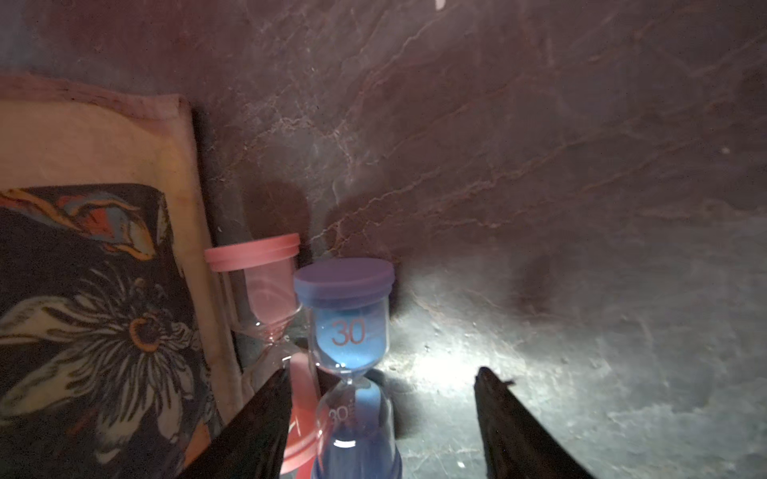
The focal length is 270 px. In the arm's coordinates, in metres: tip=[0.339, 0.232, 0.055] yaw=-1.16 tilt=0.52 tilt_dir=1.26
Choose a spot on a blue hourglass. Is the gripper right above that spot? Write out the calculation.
Blue hourglass: pixel (350, 331)
Going straight down, the gripper lands at: (415, 333)
Offset right in the picture ≈ -0.016 m
Offset up in the picture ≈ 0.014 m
Picture right, in the arm's axes = (cos(yaw), sin(yaw)) = (cos(-1.16), sin(-1.16)) = (0.399, -0.917)
Picture up, in the arm's axes = (-sin(yaw), cos(yaw)) = (0.917, 0.399)
Move = offset right × picture right + offset up × picture up = -0.016 × (0.399, -0.917) + 0.014 × (0.917, 0.399) = (0.006, 0.020) m
Goal = tip + move = (0.339, 0.232) + (0.006, 0.020) = (0.345, 0.252) m
Distance to move = √(0.006² + 0.020²) = 0.021 m
Lined up (within 0.02 m)? 0.021 ≥ 0.02, so no
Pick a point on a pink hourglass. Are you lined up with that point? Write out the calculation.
Pink hourglass: pixel (270, 286)
Going straight down, the gripper lands at: (415, 333)
Offset right in the picture ≈ -0.064 m
Offset up in the picture ≈ 0.023 m
Picture right, in the arm's axes = (cos(yaw), sin(yaw)) = (cos(-1.16), sin(-1.16)) = (0.399, -0.917)
Picture up, in the arm's axes = (-sin(yaw), cos(yaw)) = (0.917, 0.399)
Move = offset right × picture right + offset up × picture up = -0.064 × (0.399, -0.917) + 0.023 × (0.917, 0.399) = (-0.004, 0.068) m
Goal = tip + move = (0.339, 0.232) + (-0.004, 0.068) = (0.335, 0.300) m
Distance to move = √((-0.004)² + 0.068²) = 0.068 m
Lined up (within 0.02 m)? 0.068 ≥ 0.02, so no
